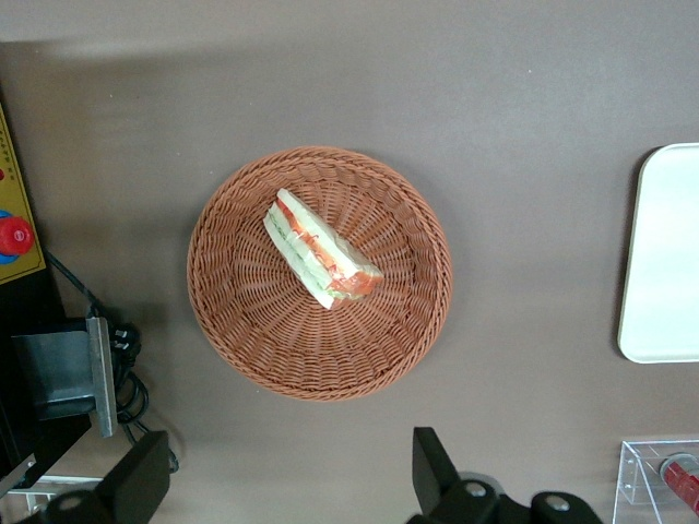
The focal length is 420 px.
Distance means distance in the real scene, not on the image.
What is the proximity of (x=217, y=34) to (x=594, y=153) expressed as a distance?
43.5 centimetres

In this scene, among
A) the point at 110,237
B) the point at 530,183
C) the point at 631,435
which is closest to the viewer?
the point at 530,183

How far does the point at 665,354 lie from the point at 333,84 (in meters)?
0.522

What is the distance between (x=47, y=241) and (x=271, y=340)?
30.2 cm

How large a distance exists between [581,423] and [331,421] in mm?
336

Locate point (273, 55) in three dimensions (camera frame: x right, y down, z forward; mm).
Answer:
(-86, -230, 457)

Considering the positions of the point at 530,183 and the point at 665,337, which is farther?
the point at 665,337

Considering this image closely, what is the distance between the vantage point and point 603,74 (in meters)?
0.452

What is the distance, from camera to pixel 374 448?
1.921 ft

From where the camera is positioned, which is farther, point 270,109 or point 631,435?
point 631,435

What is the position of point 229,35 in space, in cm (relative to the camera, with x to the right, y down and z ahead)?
(-13.2, -25.0, 45.3)

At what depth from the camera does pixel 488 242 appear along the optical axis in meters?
0.504

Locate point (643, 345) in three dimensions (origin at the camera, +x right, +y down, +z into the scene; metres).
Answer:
(0.365, 0.098, 0.527)

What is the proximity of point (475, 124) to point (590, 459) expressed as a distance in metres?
0.475

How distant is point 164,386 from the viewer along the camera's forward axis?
1.873 ft

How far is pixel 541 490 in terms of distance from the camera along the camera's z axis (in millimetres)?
594

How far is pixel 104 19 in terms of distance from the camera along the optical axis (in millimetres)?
453

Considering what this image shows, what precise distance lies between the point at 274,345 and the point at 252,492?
0.250 metres

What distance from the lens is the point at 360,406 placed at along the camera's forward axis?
0.569m

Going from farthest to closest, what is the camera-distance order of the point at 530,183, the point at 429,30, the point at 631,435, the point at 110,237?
1. the point at 631,435
2. the point at 110,237
3. the point at 530,183
4. the point at 429,30

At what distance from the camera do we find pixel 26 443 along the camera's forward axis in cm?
47.5

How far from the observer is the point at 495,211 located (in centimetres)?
49.4
